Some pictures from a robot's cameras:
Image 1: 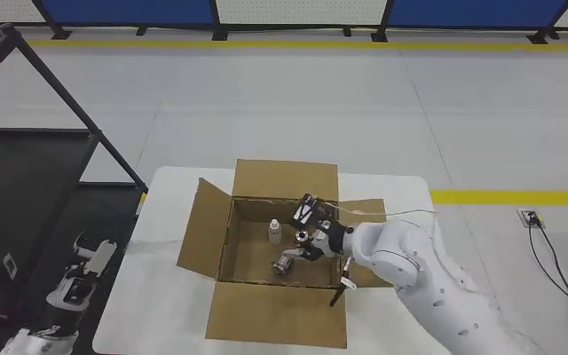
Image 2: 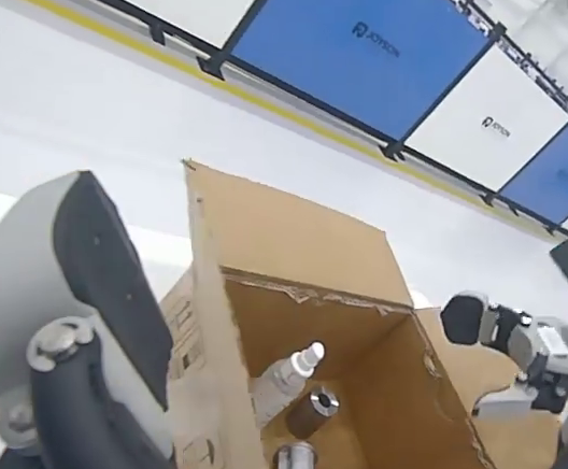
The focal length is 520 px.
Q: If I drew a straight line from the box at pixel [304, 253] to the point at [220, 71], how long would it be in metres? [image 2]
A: 2.40 m
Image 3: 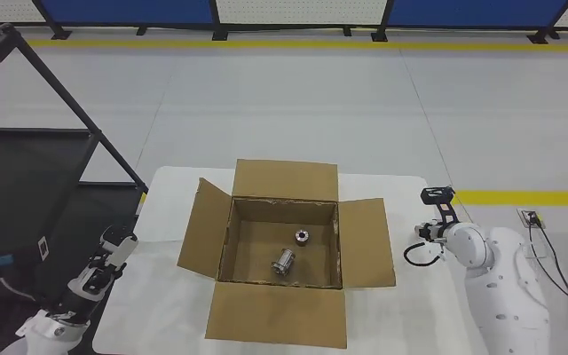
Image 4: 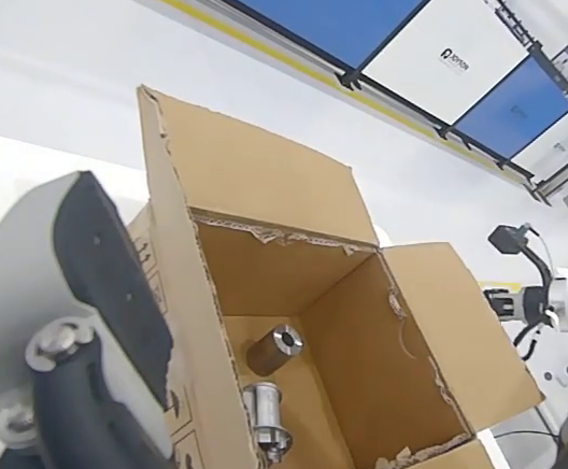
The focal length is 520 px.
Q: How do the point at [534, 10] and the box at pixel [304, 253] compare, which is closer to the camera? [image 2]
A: The box at pixel [304, 253]
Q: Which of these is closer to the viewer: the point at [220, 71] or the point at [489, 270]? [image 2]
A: The point at [220, 71]
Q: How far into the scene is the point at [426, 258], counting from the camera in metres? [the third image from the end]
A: 2.75 m
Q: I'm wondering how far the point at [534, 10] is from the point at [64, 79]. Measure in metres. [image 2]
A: 6.15 m
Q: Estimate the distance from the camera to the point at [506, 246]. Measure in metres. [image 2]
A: 3.81 m
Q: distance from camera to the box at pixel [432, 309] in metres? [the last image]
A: 0.58 m
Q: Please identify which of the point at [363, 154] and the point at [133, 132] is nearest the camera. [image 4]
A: The point at [133, 132]
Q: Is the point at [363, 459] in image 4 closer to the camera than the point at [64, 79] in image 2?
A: Yes
